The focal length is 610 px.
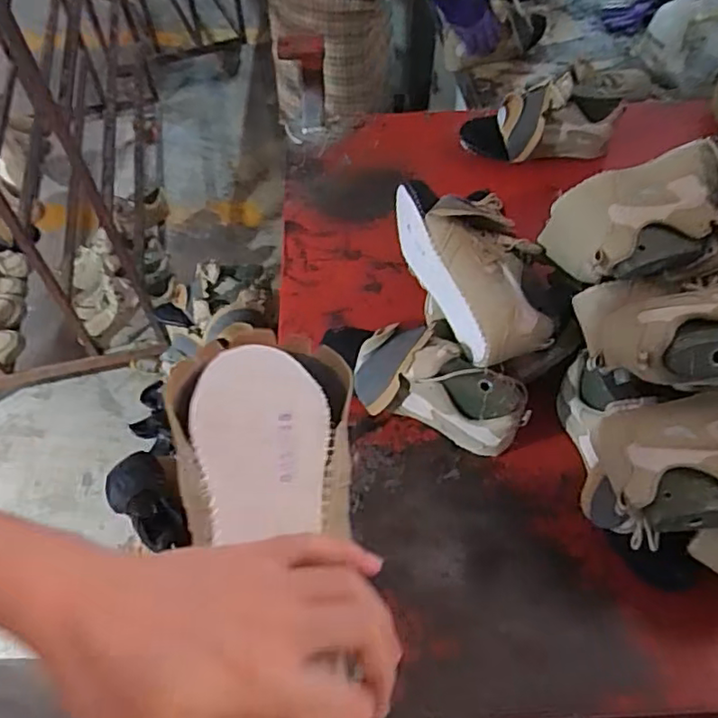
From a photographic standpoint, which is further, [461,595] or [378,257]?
[378,257]

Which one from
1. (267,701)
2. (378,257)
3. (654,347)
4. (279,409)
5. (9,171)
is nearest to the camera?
(267,701)

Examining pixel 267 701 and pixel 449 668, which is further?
pixel 449 668

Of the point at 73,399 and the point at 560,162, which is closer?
the point at 560,162

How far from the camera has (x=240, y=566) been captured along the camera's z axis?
28.4 centimetres

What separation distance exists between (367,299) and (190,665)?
2.304 ft

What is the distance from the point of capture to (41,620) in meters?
0.247

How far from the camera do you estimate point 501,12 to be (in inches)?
53.58

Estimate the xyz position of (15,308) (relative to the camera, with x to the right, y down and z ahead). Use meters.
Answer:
(-0.904, -0.134, 1.600)

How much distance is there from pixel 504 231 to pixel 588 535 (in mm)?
369

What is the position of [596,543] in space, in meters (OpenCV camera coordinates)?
(0.268, 0.208, 0.685)

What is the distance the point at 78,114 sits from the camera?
2182 mm

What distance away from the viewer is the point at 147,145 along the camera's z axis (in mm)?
2227

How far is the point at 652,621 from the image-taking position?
0.635m

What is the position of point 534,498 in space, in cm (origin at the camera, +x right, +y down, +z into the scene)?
(20.6, 16.4, 71.5)

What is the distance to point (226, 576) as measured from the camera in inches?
10.90

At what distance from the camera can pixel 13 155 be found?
1.933 m

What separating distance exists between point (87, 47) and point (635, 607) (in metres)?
2.265

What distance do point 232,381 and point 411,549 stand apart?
1.208 ft

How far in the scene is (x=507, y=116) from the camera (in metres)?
1.023

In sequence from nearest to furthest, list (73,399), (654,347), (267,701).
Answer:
(267,701) < (654,347) < (73,399)

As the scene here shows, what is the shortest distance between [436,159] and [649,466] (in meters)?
0.698

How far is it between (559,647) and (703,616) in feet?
0.504
